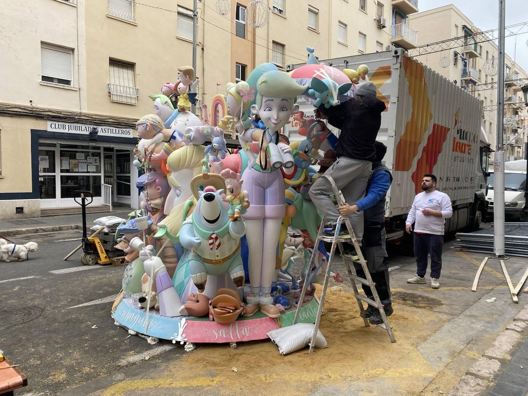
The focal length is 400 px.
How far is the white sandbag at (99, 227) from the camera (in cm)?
724.2
